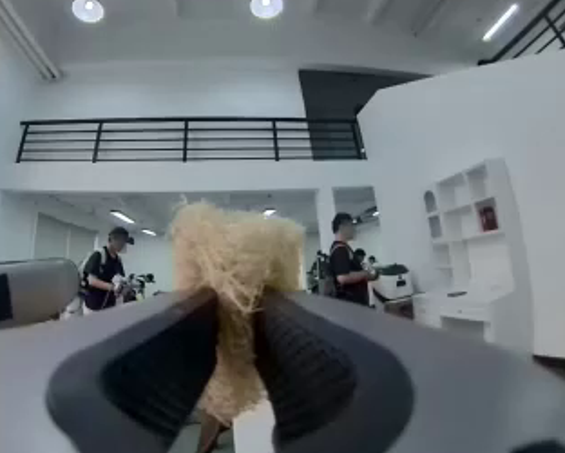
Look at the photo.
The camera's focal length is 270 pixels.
Measured from the camera, pixel <305, 64> is 4.58 metres away.
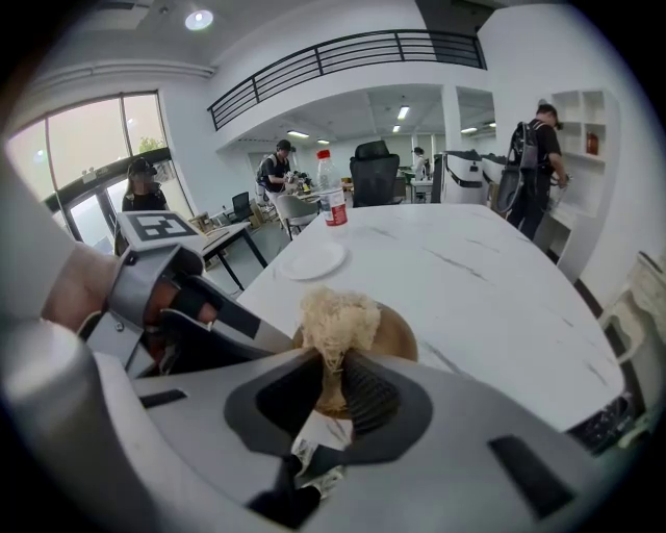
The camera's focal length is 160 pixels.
Measured from the camera, pixel <274, 142> is 4.28 metres away.
